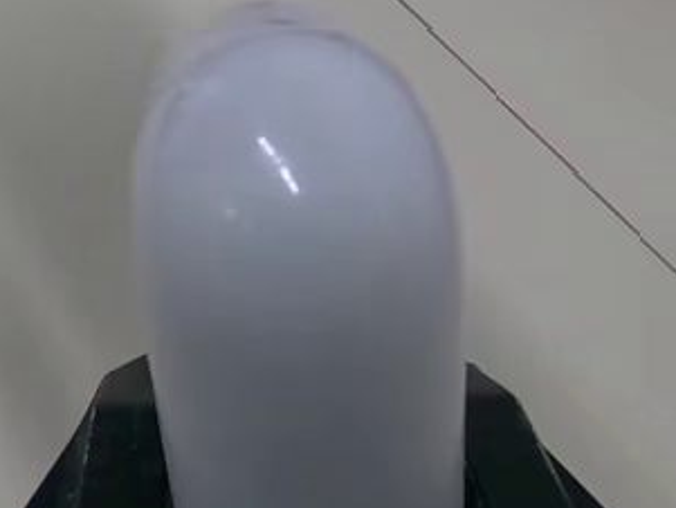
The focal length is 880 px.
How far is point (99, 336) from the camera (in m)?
0.205
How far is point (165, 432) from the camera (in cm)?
6.6
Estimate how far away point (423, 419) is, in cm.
6.1
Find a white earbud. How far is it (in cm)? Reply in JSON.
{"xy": [295, 212], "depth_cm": 5.8}
